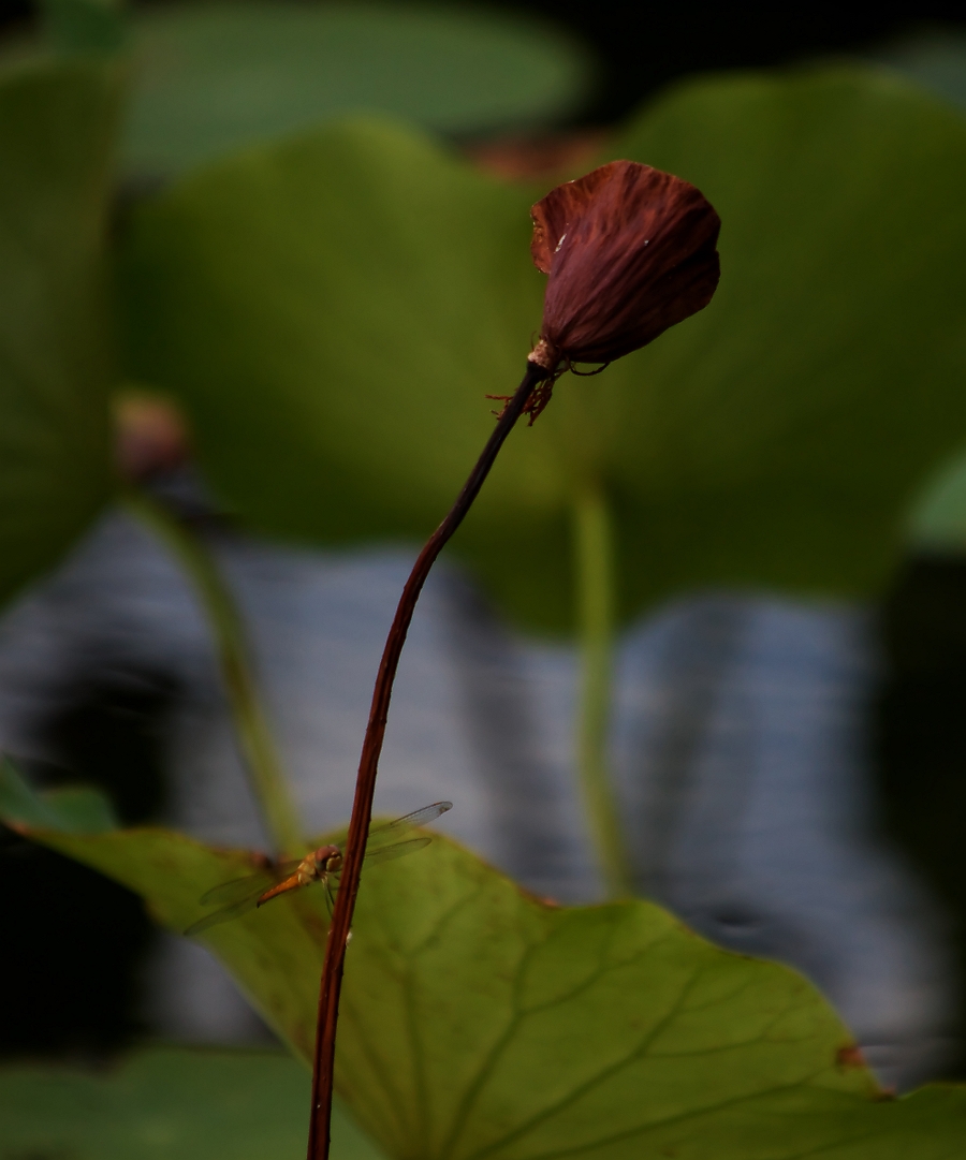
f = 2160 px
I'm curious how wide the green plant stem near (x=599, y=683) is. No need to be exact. about 12 millimetres
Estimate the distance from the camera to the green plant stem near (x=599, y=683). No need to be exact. about 954 millimetres
